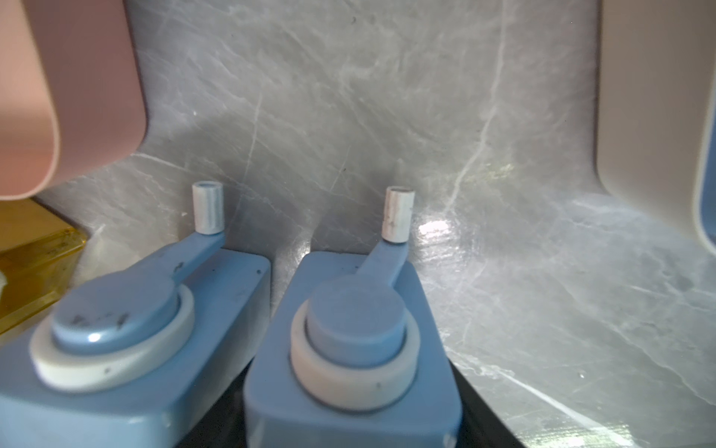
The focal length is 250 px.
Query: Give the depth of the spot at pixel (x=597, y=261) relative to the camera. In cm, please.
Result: approx. 12.0 cm
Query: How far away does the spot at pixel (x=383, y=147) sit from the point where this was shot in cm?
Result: approx. 11.0 cm
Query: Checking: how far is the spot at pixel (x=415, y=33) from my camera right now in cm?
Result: approx. 9.6 cm
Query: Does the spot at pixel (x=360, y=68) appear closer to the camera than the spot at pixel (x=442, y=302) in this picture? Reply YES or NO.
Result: YES
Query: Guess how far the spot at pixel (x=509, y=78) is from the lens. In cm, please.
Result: approx. 9.9 cm
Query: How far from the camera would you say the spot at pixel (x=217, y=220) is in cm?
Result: approx. 10.9 cm
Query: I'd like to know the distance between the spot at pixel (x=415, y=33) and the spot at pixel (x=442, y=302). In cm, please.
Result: approx. 11.7 cm
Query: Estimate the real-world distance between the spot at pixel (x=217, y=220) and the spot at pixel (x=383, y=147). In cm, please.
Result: approx. 7.8 cm
